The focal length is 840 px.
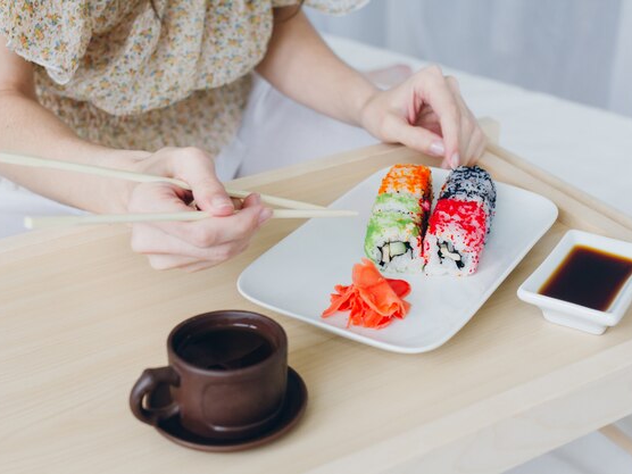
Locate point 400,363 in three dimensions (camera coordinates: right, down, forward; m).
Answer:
(0.08, 0.12, 0.80)

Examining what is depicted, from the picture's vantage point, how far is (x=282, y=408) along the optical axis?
727 mm

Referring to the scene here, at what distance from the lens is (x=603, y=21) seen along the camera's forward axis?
2.41 metres

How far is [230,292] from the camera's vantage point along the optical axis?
93cm

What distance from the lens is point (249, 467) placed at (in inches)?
26.8

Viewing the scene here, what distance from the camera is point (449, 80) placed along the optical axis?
4.02 ft

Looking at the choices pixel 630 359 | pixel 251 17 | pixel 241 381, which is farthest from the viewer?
pixel 251 17

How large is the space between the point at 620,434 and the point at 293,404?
0.61 m

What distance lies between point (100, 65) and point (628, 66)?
5.47 feet

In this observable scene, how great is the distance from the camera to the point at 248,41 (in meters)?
1.40

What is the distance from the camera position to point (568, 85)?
2.58 metres

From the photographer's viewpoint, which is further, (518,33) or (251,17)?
(518,33)

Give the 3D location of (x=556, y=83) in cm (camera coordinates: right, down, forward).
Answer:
(75, -48, 262)

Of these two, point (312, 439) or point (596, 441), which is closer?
point (312, 439)

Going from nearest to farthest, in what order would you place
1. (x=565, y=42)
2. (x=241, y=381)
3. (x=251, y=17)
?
(x=241, y=381), (x=251, y=17), (x=565, y=42)

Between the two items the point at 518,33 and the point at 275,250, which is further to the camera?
the point at 518,33

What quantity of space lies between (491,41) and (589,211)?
1824 millimetres

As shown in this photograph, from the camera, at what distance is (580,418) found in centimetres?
77

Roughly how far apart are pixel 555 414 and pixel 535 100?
4.58 ft

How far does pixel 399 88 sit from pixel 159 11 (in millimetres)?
378

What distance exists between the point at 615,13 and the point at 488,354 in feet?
6.10

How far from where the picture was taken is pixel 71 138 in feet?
3.44

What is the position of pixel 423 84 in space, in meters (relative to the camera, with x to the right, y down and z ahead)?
(0.15, -0.22, 1.20)
